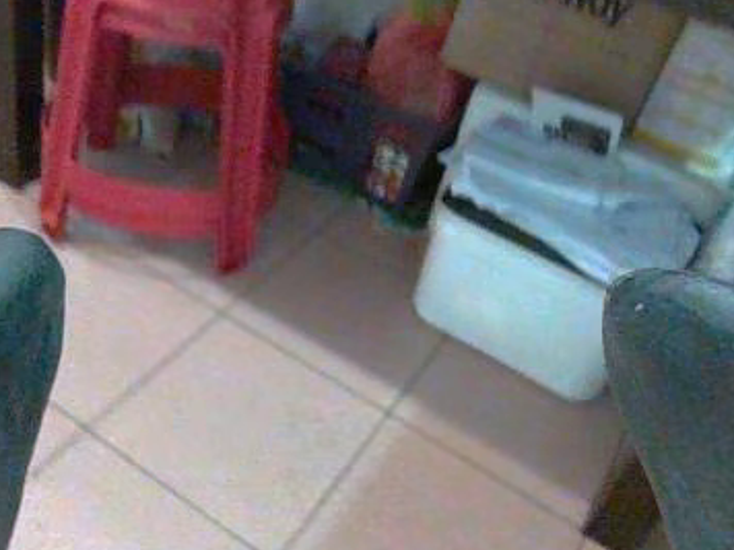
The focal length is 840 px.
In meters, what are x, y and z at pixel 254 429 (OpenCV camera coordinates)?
(-0.141, 0.192, 1.054)

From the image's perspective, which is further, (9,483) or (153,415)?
(153,415)

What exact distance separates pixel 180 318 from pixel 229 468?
25.9 centimetres

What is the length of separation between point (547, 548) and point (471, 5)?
2.492ft

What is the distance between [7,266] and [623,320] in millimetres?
69

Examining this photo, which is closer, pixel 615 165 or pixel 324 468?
pixel 324 468

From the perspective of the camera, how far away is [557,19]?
1.21 m

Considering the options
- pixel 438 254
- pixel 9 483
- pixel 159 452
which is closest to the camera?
pixel 9 483

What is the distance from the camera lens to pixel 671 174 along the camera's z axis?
48.27 inches

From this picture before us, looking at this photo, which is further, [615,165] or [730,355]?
[615,165]

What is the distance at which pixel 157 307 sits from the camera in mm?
1177

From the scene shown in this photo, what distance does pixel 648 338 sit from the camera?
0.313 feet

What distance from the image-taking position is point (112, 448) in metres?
0.98

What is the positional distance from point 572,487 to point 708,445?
1.08 metres

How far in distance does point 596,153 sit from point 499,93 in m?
0.17

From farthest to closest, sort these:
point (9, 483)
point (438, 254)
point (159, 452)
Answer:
point (438, 254)
point (159, 452)
point (9, 483)

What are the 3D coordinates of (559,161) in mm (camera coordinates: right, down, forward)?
(266, -160, 1200)

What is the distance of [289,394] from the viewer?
1.11 m

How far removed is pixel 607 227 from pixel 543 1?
13.44 inches

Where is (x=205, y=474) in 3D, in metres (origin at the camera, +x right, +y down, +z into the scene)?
(-0.191, 0.234, 0.987)

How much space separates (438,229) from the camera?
3.895 feet

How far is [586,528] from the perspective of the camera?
3.468 ft

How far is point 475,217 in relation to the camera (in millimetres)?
1146
